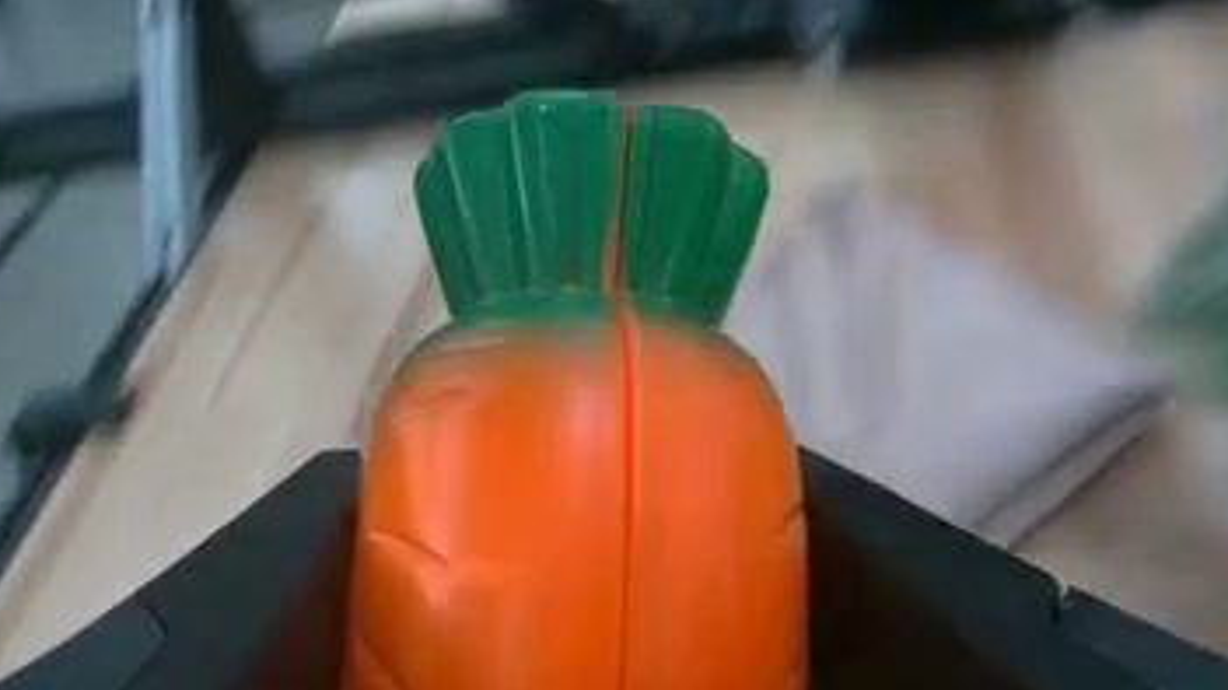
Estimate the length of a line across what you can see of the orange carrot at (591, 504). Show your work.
True size ~ 3.4 cm
Edges: (362, 504), (799, 504)
Size in the image = 799 - 362 = 437 px
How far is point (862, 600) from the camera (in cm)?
8.2
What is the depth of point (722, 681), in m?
0.079
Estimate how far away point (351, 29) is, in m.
0.699
